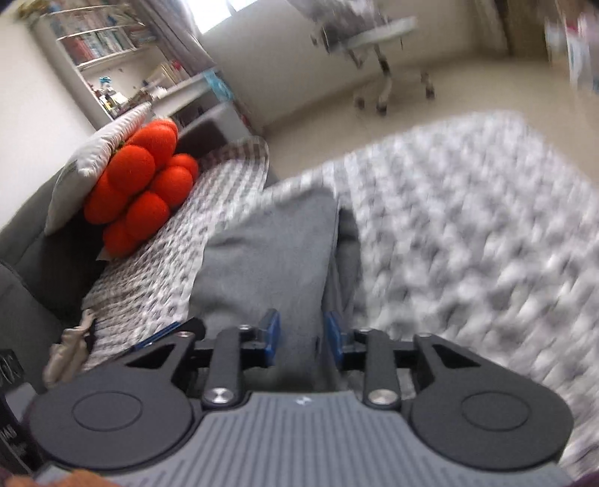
(1) Depth of the point at x=445, y=103 from the viewer in centimetres? Number only.
Solution: 121.8
(2) I'd like the distance from the camera to the point at x=89, y=303. (Unit: centimetres) Number only.
Solution: 56.6
(3) Which has the lower depth value, the point at x=177, y=350 or the point at x=230, y=399?
Solution: point at x=230, y=399
